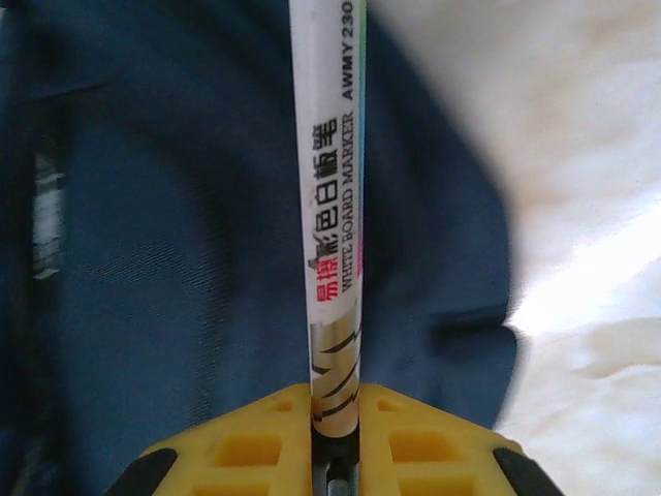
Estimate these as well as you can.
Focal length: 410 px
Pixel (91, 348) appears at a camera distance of 0.199 meters.
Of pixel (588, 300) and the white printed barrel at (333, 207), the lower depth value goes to the white printed barrel at (333, 207).
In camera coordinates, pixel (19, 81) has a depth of 0.185 meters.
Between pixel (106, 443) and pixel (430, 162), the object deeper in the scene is pixel (106, 443).
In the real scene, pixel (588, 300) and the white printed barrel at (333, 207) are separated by 0.160 meters, point to point.
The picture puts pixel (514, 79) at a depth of 0.153 meters.
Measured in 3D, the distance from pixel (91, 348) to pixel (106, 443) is 0.053 meters.
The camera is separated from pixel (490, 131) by 0.164 meters.
